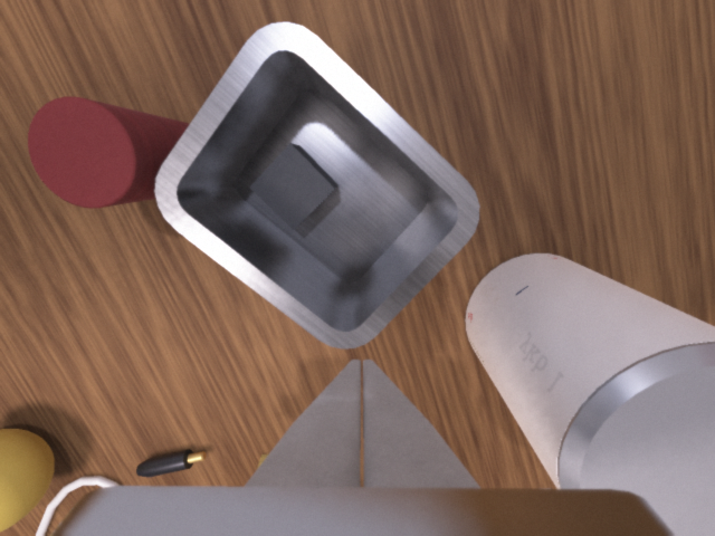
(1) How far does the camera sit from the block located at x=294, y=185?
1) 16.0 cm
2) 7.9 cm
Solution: 1
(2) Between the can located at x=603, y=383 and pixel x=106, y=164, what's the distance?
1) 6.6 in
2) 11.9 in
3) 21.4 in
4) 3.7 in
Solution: 1
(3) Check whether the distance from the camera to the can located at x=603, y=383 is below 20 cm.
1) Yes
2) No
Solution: 1
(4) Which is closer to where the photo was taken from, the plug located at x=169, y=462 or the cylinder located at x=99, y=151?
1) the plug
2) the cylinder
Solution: 2
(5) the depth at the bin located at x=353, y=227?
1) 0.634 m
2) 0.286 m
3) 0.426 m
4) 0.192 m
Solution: 4
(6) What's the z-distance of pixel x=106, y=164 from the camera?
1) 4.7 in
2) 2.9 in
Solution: 1
